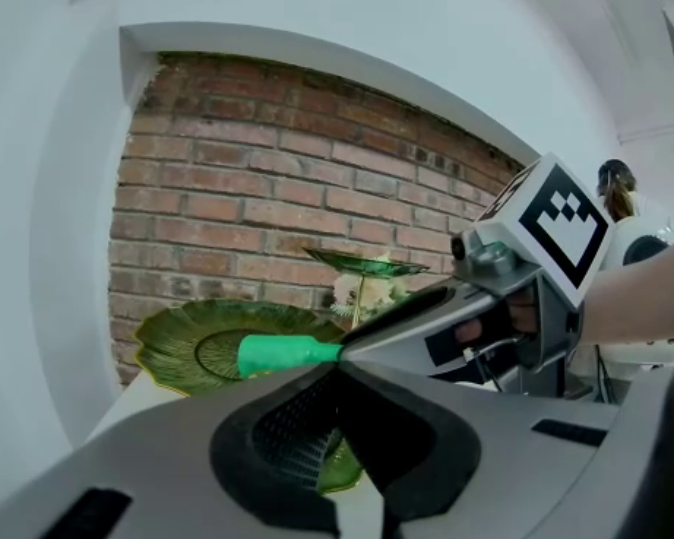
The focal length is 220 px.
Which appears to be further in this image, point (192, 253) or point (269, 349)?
point (192, 253)

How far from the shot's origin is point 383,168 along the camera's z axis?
20.37 inches

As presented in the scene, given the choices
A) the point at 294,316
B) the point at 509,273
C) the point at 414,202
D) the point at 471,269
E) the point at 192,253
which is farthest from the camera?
the point at 414,202

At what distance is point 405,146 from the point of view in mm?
529

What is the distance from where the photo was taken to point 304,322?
271 mm

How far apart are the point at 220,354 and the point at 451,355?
7.70 inches

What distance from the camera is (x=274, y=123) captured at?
1.398 ft

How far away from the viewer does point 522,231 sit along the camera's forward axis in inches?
3.63

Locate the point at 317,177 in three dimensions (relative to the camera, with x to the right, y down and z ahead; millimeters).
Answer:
(-43, -209, 472)

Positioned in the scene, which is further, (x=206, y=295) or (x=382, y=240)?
(x=382, y=240)

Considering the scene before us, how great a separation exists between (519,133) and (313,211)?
25.66 inches

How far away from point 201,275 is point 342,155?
1.372 feet

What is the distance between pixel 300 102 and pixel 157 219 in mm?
416

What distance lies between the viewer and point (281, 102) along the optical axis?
1.388 ft

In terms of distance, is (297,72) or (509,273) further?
(297,72)

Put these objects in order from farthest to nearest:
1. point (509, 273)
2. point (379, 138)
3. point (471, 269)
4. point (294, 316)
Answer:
point (379, 138) > point (294, 316) > point (471, 269) > point (509, 273)

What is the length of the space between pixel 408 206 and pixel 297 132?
0.333 m

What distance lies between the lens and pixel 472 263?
0.462ft

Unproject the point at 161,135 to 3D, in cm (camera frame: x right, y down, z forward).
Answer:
(-38.2, -28.9, 35.1)

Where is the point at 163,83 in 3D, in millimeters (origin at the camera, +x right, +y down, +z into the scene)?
(-404, -426, 327)

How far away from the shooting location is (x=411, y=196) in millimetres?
550

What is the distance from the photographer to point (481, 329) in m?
0.116

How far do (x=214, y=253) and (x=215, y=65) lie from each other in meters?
0.457
